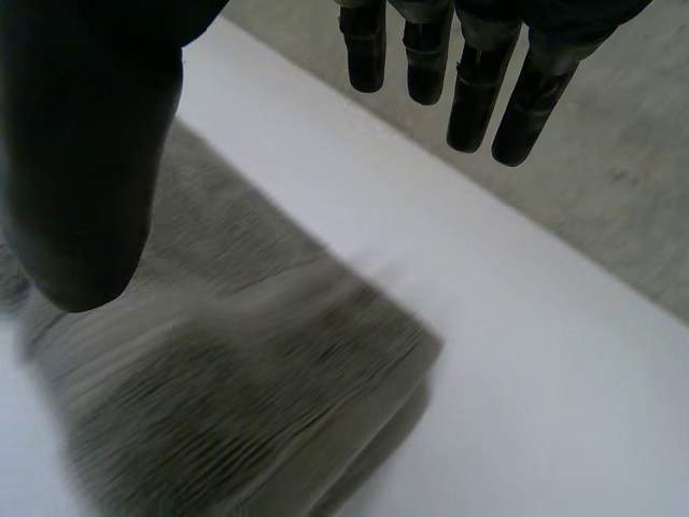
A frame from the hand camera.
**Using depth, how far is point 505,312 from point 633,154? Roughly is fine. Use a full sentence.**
The vector from point 505,312 to point 633,154 has a length of 27 centimetres.

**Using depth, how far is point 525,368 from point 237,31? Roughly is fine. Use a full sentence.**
The vector from point 525,368 to point 237,31 has a length of 67 centimetres.

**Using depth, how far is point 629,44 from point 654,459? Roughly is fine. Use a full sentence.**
The vector from point 629,44 to point 654,459 has a length of 44 centimetres.

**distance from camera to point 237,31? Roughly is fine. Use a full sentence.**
The distance from the camera to point 237,31 is 70 centimetres.

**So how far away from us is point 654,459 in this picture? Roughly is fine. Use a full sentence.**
The distance from the camera to point 654,459 is 38 centimetres.

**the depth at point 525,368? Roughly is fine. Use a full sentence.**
The distance from the camera to point 525,368 is 40 centimetres.

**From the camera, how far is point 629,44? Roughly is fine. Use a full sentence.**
Point 629,44 is at a depth of 48 centimetres.

